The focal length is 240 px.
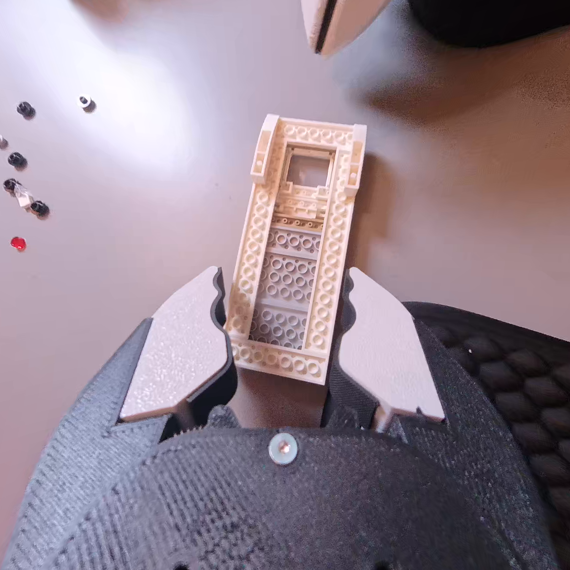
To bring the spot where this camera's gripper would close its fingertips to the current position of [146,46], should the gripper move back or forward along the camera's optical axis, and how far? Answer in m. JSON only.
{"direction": "forward", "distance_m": 0.044}

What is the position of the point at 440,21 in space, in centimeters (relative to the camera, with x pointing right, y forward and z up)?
(10.6, 16.2, 17.9)

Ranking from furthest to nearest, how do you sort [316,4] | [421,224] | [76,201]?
[76,201]
[421,224]
[316,4]

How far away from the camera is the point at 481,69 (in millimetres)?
166

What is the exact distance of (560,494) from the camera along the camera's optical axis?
0.377 feet

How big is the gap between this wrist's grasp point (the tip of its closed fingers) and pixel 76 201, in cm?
16.5

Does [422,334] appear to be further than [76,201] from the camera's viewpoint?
No

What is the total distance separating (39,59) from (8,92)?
0.119ft

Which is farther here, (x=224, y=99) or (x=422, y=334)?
(x=224, y=99)

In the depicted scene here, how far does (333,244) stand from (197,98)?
0.153m

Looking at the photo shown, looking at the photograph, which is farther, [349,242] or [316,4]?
[349,242]

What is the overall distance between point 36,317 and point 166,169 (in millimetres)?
138

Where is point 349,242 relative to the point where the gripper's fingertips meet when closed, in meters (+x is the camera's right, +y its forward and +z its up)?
(0.043, 0.014, 0.019)

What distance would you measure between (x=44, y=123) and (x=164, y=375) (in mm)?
245

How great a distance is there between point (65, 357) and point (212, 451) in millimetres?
176

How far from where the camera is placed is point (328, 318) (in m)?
0.140

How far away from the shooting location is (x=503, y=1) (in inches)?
5.96

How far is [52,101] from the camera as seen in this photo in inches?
7.42

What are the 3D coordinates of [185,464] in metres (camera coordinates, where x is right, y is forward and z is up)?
(-0.020, 0.047, -0.035)

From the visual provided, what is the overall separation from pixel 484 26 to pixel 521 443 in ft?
0.829

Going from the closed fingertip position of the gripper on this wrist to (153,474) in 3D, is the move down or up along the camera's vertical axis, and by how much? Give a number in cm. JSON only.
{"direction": "down", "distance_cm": 4.5}

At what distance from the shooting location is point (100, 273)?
168mm

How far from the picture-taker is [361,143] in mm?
145

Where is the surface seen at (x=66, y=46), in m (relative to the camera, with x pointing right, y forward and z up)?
(-0.177, 0.194, 0.194)

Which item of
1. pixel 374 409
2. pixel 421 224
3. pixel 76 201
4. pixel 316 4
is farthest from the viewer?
pixel 76 201

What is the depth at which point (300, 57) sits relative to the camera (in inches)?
6.99

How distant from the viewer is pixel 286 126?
157 mm
